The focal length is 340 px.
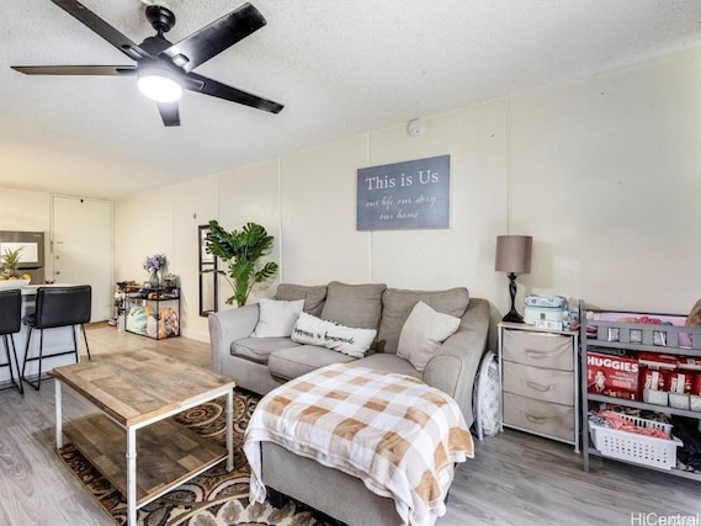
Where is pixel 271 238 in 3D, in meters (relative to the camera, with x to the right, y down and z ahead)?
(-0.95, -0.30, 4.04)

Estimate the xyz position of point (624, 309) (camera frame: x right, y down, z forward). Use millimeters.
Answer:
(1811, 311, 2338)

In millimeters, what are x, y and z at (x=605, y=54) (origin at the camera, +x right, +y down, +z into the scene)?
(1548, -1269, 2140)

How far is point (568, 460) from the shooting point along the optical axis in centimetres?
210

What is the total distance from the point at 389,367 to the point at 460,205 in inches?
58.5

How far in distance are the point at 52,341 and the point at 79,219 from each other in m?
3.66

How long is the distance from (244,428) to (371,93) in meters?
2.62

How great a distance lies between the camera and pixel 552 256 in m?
2.55

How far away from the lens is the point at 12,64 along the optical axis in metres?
2.02

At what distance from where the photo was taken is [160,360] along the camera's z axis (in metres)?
2.32

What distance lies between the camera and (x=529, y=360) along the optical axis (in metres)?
2.29

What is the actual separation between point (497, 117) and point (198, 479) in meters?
3.19

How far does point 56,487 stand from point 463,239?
310 cm

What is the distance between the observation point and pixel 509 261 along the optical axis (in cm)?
241

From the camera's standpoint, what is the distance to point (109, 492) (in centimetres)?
174

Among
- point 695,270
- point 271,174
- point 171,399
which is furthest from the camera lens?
point 271,174

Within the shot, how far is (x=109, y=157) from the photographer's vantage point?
154 inches

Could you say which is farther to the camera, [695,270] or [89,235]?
[89,235]

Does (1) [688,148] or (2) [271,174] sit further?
(2) [271,174]

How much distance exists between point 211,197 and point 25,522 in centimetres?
400

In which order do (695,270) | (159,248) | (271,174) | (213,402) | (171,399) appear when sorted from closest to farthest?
(171,399), (695,270), (213,402), (271,174), (159,248)

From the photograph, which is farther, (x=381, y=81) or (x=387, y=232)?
(x=387, y=232)

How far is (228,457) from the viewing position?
1.93m
